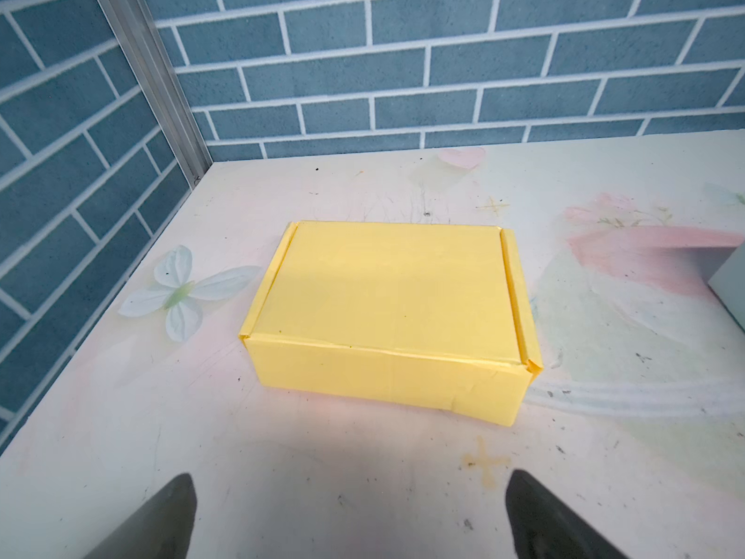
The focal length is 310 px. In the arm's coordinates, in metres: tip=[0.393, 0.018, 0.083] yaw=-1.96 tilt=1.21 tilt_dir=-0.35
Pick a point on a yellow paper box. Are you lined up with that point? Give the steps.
Yellow paper box: pixel (390, 311)
Spot straight below the gripper: (361, 536)
Error right in the image ≈ 0.022 m
Error up in the image ≈ 0.089 m
Image right, in the arm's axes = (cos(yaw), sin(yaw)) = (cos(-1.96), sin(-1.96)) = (-0.379, -0.925)
Image up, in the arm's axes = (-sin(yaw), cos(yaw)) = (0.925, -0.379)
Move = error right × image right + error up × image up = 0.022 × (-0.379, -0.925) + 0.089 × (0.925, -0.379) = (0.074, -0.054) m
Target = tip + move = (0.393, 0.018) + (0.074, -0.054) = (0.467, -0.036) m
Length of the move = √(0.074² + (-0.054)²) = 0.092 m
Lined up (within 0.02 m)? 0.092 ≥ 0.02, so no
